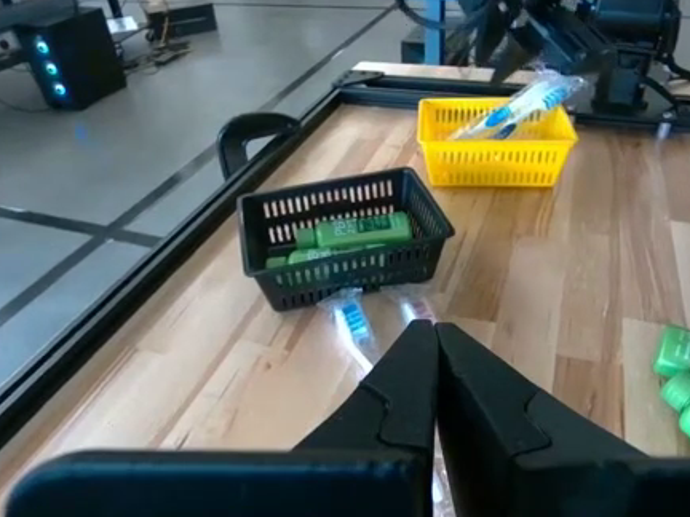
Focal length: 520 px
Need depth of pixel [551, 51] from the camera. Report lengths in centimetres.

around 39.3 cm

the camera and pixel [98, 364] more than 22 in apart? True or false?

false

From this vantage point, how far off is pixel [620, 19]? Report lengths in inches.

around 21.3 in

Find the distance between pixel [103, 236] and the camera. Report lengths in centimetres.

around 220.9 cm

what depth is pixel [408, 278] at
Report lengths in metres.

around 0.407 m

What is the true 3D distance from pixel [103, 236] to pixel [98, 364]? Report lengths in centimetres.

around 200.6 cm

